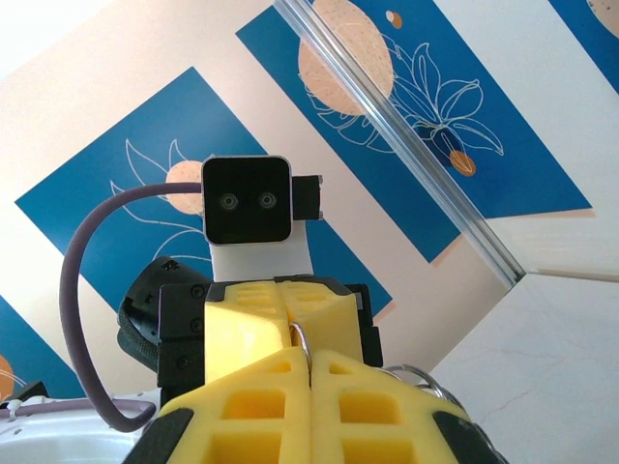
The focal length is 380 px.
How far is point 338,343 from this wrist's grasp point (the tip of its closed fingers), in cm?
1.5

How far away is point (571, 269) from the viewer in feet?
2.189

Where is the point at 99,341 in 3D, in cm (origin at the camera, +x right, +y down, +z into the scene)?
(-38.8, 20.4, 70.1)

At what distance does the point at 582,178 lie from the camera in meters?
0.517

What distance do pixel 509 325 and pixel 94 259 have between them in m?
0.765

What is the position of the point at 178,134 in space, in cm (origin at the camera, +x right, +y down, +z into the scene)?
(-25.2, -18.9, 73.8)

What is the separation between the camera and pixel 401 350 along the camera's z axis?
785mm

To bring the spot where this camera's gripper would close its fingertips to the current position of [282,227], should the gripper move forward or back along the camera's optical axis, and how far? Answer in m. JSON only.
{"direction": "forward", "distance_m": 0.093}

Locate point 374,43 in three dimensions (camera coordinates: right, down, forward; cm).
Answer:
(12.0, -33.7, 67.6)

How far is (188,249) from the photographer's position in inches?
28.80

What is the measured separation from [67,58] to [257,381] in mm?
858

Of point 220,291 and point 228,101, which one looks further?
point 228,101

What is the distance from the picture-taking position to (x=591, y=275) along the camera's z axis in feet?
2.082

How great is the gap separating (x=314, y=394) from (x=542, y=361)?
0.611 metres

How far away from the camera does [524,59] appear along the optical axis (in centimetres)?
46.4

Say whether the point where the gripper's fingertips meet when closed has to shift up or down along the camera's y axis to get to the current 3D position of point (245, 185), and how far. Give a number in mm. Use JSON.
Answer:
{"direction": "up", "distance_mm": 56}

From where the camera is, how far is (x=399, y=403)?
67 mm

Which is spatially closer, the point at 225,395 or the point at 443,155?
the point at 225,395

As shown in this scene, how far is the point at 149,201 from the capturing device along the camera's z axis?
724mm

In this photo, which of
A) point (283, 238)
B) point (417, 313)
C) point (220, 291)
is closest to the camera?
point (220, 291)

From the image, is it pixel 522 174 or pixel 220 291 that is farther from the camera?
pixel 522 174

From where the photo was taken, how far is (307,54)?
0.782 meters

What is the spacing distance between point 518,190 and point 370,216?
0.274m

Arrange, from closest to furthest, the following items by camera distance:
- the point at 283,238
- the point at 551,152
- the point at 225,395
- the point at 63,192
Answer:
the point at 225,395
the point at 283,238
the point at 551,152
the point at 63,192

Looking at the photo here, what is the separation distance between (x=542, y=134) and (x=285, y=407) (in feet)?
1.919

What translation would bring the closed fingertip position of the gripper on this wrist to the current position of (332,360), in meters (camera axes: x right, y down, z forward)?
(0.004, -0.006, -0.011)

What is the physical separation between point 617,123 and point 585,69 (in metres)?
0.074
